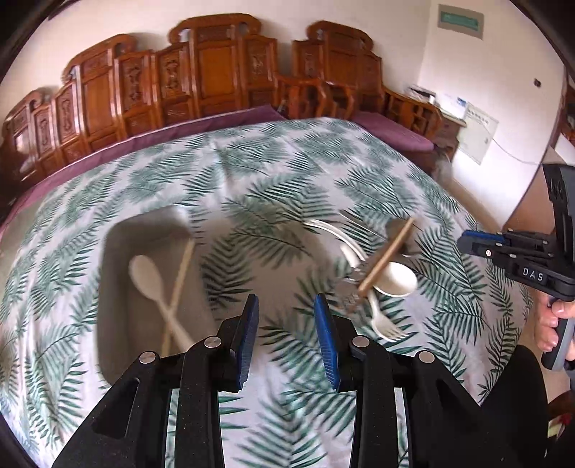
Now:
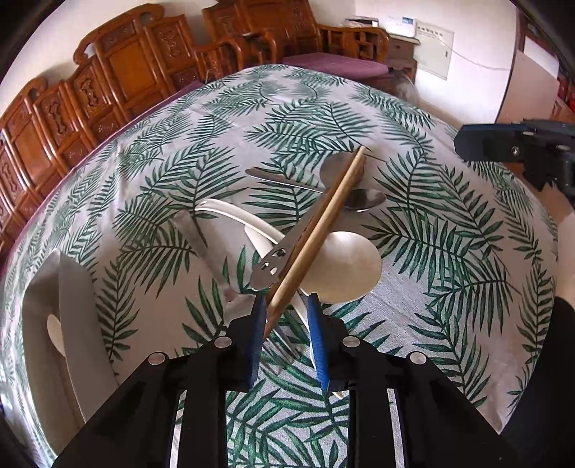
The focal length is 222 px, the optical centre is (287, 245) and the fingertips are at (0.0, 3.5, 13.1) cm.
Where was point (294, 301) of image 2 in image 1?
[369, 293]
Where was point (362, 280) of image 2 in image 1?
[404, 290]
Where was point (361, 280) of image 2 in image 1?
[404, 290]
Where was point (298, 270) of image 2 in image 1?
[373, 276]
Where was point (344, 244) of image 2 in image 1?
[397, 269]
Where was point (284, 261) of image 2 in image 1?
[367, 270]
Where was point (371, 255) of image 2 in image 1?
[412, 279]
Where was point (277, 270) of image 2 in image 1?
[363, 273]
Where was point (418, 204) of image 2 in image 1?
[436, 261]
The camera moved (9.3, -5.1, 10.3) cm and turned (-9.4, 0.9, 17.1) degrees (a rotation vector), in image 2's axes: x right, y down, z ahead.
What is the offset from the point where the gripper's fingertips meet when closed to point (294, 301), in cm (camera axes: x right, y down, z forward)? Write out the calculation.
In image 1: (369, 293)
Lens distortion: too large to triangulate
Depth ~ 14.3 cm
Right of the camera = (x - centre x) * depth / focal length = (294 - 287) * 14.3 / 222 = 0.5 cm
Down from the camera = (y - centre y) * depth / focal length = (301 - 245) * 14.3 / 222 = 3.6 cm
Offset = (right, down, depth) - fingertips = (0.5, 3.6, 14.3) - (0.0, 3.5, 13.1) = (0.5, 0.1, 1.2) cm
If I closed now, would that point be between the fingertips? maybe
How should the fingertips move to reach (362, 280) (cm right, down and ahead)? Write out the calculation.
In image 1: (404, 290)
Lens distortion: large, but it has little effect on this depth
Corrected for the turn = (404, 290) rotated by (9.4, -0.9, -17.1) degrees = (401, 218)
Shift in y = 218 - 280 = -62 px
Pixels from centre = 218 - 245 = -27 px
Depth = (focal length * move down - pixels from centre * move ahead) / shift = (222 * (-5.1) - (-27) * 10.3) / (-62) = (-1132.2 - (-278.1)) / (-62) = -854.1 / (-62) = 13.8 cm
Right of the camera ~ 4.9 cm
Down from the camera ~ 2.3 cm
Offset = (right, down, depth) - fingertips = (4.9, 2.3, 13.8) - (0.0, 3.5, 13.1) = (4.9, -1.2, 0.7) cm
If I closed now, would that point be between the fingertips? maybe
